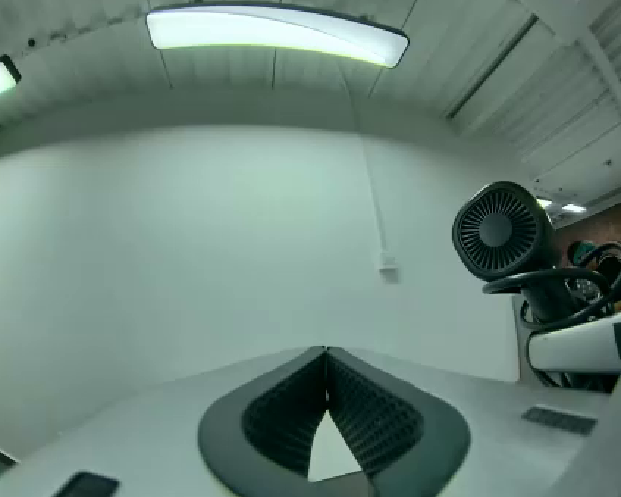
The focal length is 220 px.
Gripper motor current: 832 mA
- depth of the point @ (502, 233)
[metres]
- 0.118 m or so.
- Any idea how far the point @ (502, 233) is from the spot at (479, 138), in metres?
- Roughly 2.345 m in a straight line.
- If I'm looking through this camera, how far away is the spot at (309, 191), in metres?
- Estimated at 1.143 m.
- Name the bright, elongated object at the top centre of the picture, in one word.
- Light
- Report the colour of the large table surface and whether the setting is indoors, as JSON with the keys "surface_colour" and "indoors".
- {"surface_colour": "white", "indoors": true}
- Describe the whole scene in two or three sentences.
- A wide-angle view shows a dark gripper with textured fingers over a white surface, facing a plain pale wall. On the right is a black, rounded device with a vented circular face and thick black cables, next to a white cylindrical part. Bright light fixtures hang below a pale panelled ceiling.
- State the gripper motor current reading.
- 832 mA
